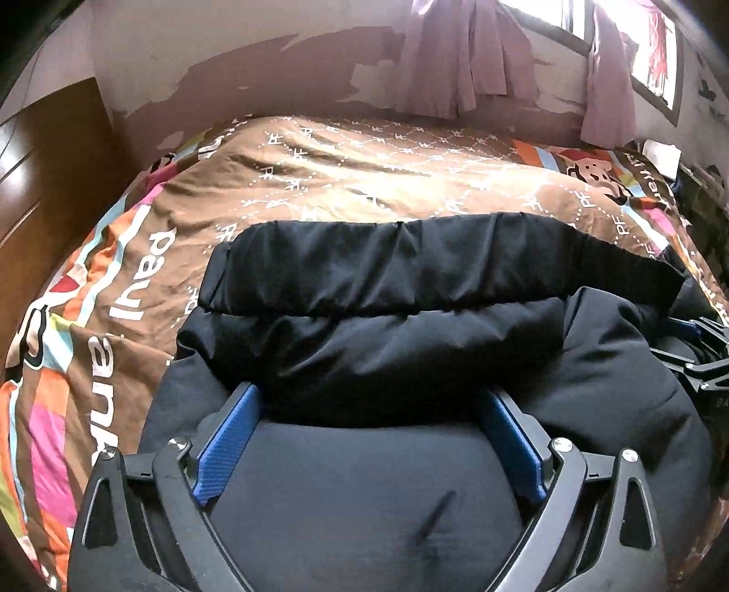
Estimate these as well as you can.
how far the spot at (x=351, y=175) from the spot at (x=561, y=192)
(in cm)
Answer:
About 31.2 cm.
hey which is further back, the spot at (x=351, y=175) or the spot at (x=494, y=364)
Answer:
The spot at (x=351, y=175).
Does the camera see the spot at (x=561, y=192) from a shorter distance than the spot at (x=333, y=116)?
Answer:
Yes.
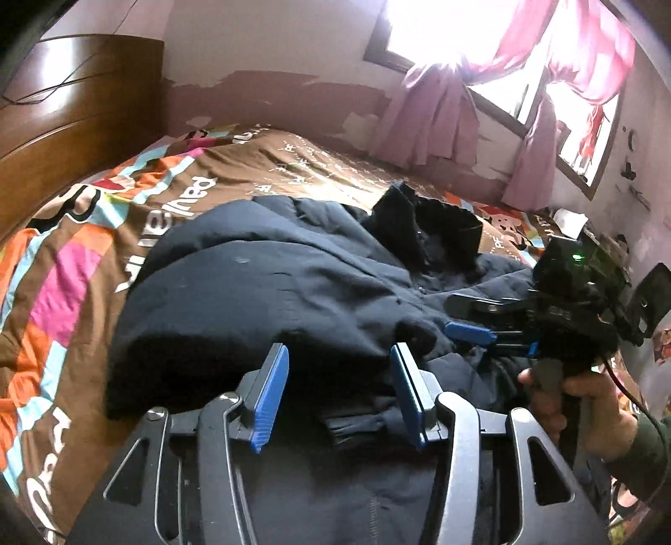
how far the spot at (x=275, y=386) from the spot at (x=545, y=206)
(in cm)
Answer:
About 163.7 cm.
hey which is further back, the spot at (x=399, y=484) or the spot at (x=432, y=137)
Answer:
The spot at (x=432, y=137).
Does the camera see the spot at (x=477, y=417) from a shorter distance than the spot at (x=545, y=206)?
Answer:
Yes.
